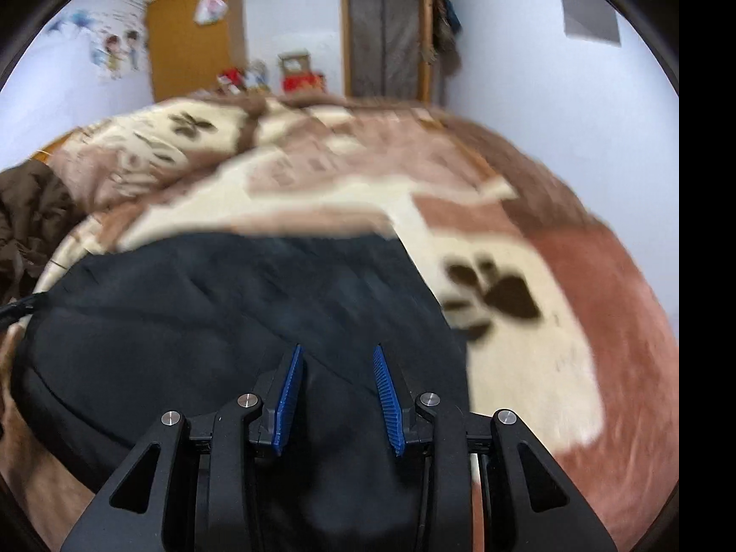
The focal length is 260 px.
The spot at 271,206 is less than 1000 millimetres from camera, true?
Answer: Yep
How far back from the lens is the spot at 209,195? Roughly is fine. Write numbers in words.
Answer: Four hundred sixty-three millimetres
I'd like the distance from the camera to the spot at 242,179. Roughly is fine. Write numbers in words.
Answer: Five hundred seven millimetres
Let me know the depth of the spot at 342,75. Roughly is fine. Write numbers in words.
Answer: One thousand nine hundred forty-seven millimetres
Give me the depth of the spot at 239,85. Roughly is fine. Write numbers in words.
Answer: One thousand four hundred forty-three millimetres
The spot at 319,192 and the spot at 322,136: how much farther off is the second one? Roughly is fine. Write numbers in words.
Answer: Two hundred thirty-one millimetres
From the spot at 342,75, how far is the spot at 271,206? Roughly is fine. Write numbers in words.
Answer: Two thousand four hundred sixty millimetres
